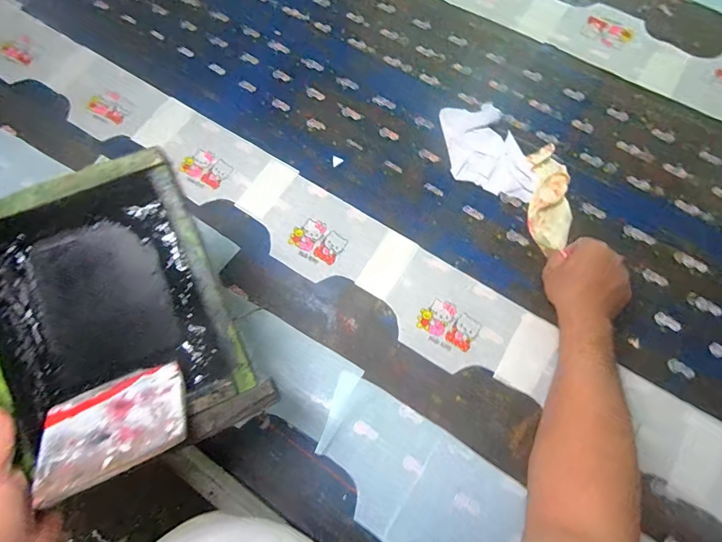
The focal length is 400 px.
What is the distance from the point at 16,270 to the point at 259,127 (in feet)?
1.36

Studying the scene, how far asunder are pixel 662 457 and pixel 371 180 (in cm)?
55.1

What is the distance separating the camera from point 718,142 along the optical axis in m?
0.63

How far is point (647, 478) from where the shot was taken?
1.645 ft

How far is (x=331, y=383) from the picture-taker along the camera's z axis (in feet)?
1.80

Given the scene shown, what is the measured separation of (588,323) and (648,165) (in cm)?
34.8

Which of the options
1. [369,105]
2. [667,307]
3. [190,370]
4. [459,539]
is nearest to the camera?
[190,370]

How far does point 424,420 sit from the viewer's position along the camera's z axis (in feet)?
1.74

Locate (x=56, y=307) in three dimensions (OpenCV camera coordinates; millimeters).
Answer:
(-321, 38, 418)

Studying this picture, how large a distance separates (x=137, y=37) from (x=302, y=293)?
23.88 inches

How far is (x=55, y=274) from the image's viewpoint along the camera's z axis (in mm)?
419

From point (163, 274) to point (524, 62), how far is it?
685 mm

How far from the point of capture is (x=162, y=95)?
27.98 inches

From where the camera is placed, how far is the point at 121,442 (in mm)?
349

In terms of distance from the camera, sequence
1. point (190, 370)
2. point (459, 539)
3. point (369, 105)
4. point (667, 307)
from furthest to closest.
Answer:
1. point (369, 105)
2. point (667, 307)
3. point (459, 539)
4. point (190, 370)

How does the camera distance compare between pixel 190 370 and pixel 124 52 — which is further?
pixel 124 52

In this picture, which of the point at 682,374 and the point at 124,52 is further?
the point at 124,52

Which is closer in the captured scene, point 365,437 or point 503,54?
point 365,437

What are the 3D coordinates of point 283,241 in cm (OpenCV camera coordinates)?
(-12.1, -4.6, 61.4)

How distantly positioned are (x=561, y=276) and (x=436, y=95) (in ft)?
1.26

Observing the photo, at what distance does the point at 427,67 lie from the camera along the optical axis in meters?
0.71

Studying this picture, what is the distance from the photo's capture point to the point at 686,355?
0.54 meters

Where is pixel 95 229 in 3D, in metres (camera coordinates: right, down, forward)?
(-0.281, -0.044, 0.420)
